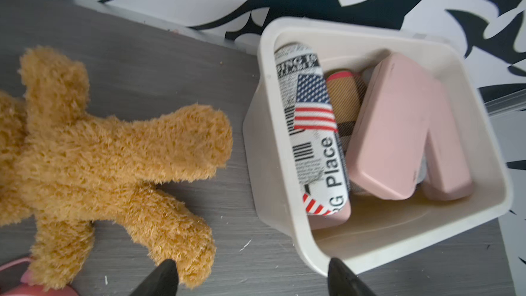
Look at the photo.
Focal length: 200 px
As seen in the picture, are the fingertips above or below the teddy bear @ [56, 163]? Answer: below
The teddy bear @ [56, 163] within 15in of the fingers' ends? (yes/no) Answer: yes
